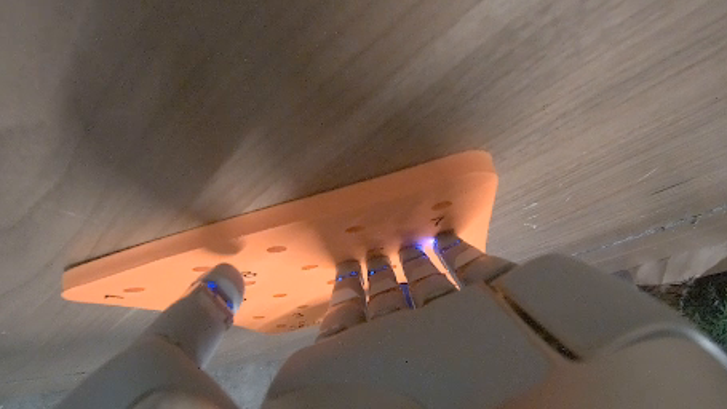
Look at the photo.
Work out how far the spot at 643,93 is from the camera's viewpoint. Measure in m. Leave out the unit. 0.078
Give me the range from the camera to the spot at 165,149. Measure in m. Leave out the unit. 0.073
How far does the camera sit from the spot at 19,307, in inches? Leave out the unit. 5.3
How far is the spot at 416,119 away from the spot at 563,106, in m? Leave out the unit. 0.033
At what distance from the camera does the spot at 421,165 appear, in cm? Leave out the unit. 8.9
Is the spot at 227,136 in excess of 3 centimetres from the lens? yep
